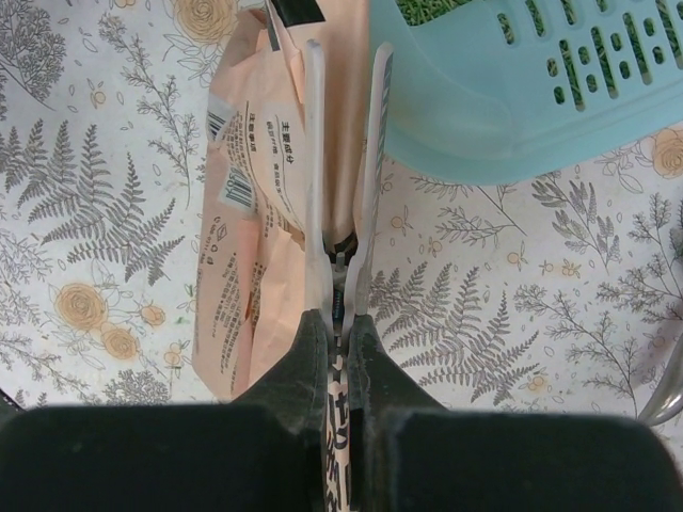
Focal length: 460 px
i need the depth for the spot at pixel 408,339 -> about 0.355 metres
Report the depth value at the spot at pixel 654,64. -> about 0.194 metres
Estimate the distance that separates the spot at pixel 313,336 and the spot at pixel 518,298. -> about 0.266 metres
